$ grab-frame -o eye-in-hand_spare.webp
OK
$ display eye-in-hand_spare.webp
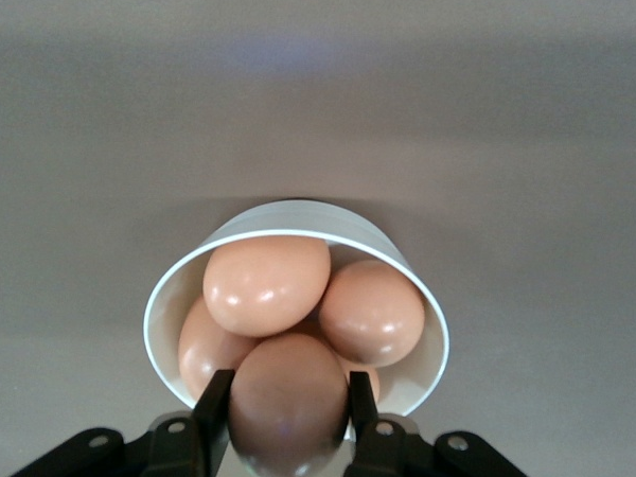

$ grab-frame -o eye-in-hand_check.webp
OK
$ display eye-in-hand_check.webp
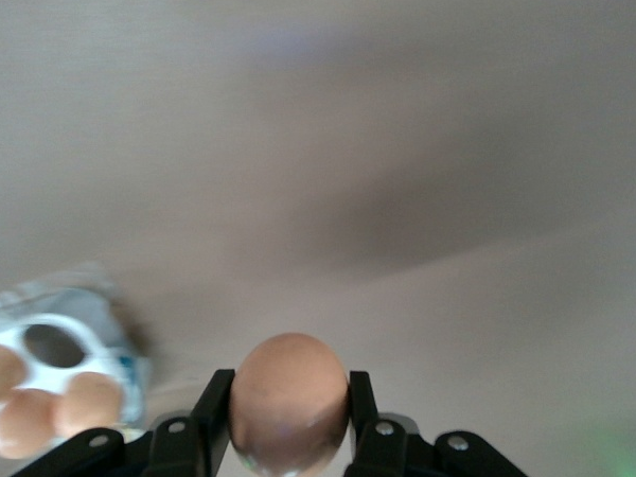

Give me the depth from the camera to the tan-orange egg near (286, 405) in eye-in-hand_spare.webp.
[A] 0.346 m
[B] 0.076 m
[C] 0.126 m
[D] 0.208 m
[C] 0.126 m
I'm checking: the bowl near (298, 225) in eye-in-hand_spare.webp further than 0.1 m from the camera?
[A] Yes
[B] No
[A] Yes
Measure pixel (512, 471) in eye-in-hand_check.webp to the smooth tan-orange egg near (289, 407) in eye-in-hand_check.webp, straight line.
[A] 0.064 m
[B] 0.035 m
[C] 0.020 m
[A] 0.064 m
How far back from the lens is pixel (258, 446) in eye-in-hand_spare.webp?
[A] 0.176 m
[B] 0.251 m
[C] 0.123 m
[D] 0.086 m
[C] 0.123 m
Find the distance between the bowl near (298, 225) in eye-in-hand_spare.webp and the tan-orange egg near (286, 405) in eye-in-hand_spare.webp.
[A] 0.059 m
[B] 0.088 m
[A] 0.059 m
